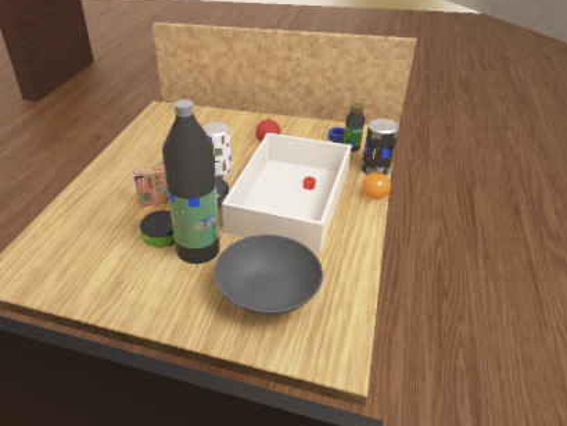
Prompt: How far off is the bottle at (354, 126) from whoever took this picture? Roughly is fine.
Response: Depth: 120 cm.

Prompt: Is the spot at (347, 142) more distant from the camera than 70 cm?
Response: yes

Prompt: Report the depth value at the can at (157, 229). Roughly is fine.
Response: Close to 92 cm.

Prompt: Which of these two is further from the camera: the spot at (316, 111), the spot at (271, 142)?
Response: The spot at (316, 111) is the more distant one.

Prompt: Where along the depth axis is the spot at (384, 167), counting from the camera? Roughly is fine.
Response: About 114 cm from the camera.

